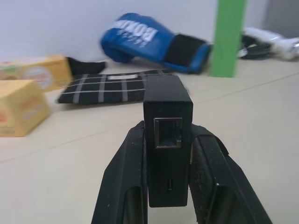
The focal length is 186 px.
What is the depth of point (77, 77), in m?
0.376
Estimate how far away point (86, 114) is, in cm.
28.5
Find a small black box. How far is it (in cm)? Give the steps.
Location: (167, 140)
Edge pixels: (145, 141), (190, 141)
Apparent size = 190 - 145 = 45 px
Physical size ≈ 1.9 cm
Distance from the camera = focal length · physical size / apparent size = 186 · 1.9 / 45 = 7.9 cm
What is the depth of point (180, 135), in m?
0.076
